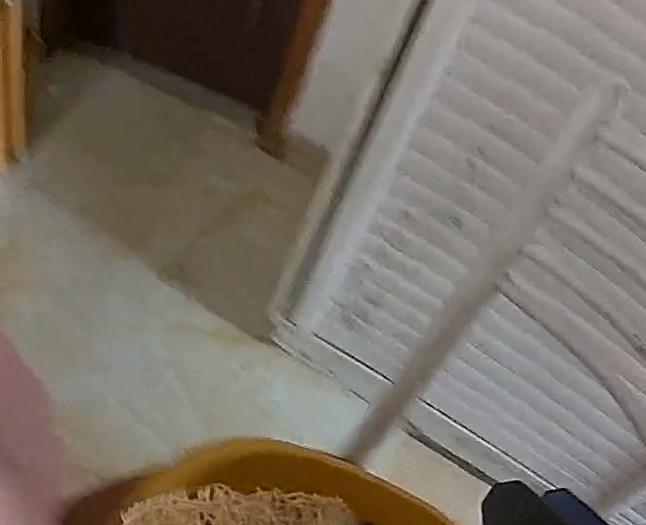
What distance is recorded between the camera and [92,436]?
3.062 ft

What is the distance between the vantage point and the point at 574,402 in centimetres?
95.7

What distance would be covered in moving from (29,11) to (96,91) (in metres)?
0.413

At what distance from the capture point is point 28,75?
65.09 inches

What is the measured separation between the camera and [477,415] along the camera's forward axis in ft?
3.506

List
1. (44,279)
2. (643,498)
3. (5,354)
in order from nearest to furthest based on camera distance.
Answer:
(5,354) < (643,498) < (44,279)

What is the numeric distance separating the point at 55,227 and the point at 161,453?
601 millimetres

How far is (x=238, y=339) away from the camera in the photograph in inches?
46.97

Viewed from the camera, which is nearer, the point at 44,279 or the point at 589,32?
the point at 589,32

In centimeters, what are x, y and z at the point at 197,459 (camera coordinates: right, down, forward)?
(-6.4, 10.1, 29.2)

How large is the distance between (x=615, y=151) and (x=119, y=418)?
0.892 meters

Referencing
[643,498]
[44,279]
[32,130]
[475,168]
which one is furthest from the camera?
[32,130]

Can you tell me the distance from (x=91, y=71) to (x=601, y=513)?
1.834 m

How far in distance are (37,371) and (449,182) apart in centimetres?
77.2

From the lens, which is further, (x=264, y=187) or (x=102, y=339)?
(x=264, y=187)

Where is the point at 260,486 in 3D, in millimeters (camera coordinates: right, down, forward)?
(-35, 127, 323)

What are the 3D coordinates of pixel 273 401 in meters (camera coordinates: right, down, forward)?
(-0.093, 0.262, 1.111)

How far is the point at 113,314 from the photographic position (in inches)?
44.67

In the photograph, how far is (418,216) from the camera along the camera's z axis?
906 millimetres

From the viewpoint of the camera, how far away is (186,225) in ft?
4.530

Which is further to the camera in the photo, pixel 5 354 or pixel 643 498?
pixel 643 498

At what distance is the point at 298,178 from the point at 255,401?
74.5cm

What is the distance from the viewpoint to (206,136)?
166.9 cm
